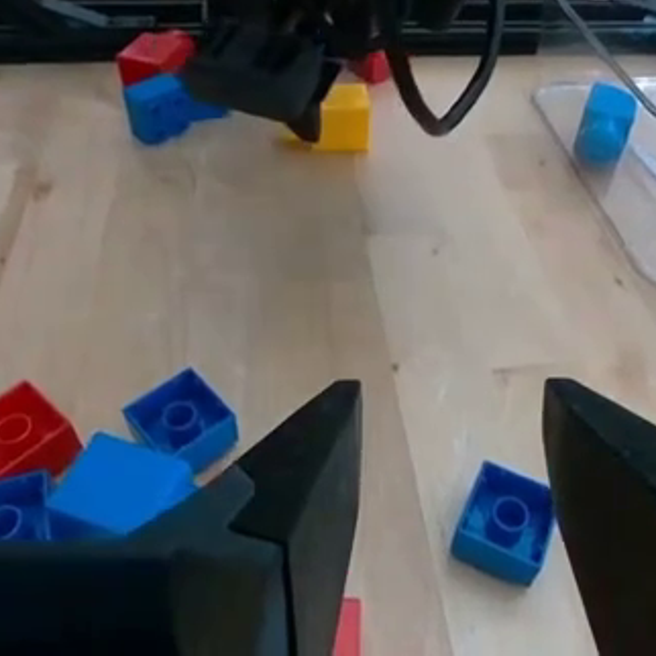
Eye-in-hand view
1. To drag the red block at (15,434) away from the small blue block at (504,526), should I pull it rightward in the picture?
No.
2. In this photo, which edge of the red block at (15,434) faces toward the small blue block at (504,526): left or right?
Right.
